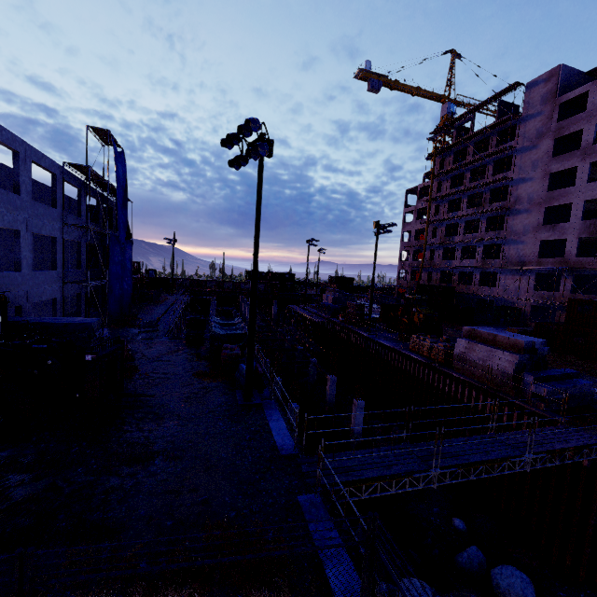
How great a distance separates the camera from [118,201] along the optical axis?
2544cm

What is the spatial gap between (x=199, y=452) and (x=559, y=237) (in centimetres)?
4375

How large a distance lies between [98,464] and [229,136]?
12332 millimetres

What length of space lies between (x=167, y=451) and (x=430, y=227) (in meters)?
56.9

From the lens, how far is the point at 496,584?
12156mm

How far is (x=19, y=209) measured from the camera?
15.7 metres

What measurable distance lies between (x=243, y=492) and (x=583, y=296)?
40.9 m

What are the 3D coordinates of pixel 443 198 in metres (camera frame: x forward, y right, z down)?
(52.09, 25.31, -17.50)

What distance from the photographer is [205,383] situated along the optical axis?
14695 mm

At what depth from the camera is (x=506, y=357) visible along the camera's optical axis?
53.7 feet

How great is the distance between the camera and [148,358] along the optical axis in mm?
18078

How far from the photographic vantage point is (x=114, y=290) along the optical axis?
26344 mm

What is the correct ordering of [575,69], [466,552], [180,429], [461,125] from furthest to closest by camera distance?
[461,125] → [575,69] → [466,552] → [180,429]

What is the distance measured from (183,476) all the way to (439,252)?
54236mm

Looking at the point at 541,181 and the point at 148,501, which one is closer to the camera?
the point at 148,501

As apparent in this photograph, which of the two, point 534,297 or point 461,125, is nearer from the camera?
point 534,297

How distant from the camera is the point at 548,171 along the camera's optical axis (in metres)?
36.3

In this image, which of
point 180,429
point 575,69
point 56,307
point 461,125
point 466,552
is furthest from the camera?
point 461,125

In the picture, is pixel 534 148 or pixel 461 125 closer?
pixel 534 148

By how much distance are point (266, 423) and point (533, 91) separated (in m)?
51.8

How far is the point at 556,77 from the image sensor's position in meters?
35.8

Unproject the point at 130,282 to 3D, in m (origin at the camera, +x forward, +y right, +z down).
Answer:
(31.73, -17.90, -1.74)

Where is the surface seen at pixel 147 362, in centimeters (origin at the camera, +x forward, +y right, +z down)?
(1752, -884, 375)
